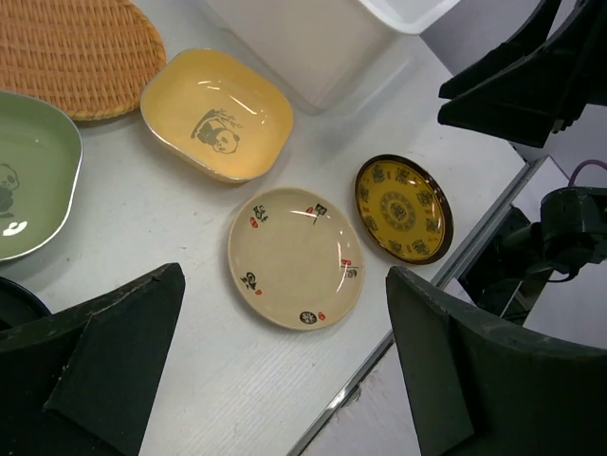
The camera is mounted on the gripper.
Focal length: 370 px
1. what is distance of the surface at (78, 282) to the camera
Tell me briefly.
About 30.1 centimetres.
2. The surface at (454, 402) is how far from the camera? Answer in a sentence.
Its depth is about 8.4 centimetres.
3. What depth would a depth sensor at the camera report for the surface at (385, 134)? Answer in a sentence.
It's roughly 52.6 centimetres from the lens.
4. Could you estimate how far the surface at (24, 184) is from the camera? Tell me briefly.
Roughly 30.9 centimetres from the viewpoint.
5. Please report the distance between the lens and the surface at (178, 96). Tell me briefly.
Estimated at 39.4 centimetres.
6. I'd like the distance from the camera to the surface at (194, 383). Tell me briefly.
About 30.9 centimetres from the camera.
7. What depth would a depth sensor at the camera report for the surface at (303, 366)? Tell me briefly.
35.3 centimetres, roughly.
